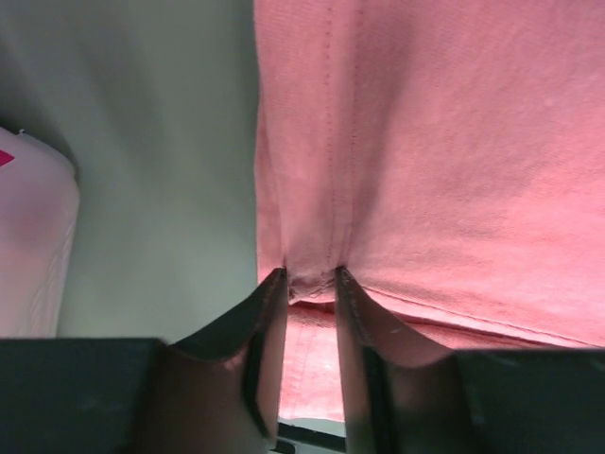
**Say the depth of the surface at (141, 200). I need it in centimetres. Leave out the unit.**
14.6

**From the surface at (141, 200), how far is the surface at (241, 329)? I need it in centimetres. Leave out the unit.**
8.7

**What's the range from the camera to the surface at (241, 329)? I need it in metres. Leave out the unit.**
0.085

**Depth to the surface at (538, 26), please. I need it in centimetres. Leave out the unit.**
7.8

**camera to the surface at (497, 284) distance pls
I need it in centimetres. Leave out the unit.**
13.6

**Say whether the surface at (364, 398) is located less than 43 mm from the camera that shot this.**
No

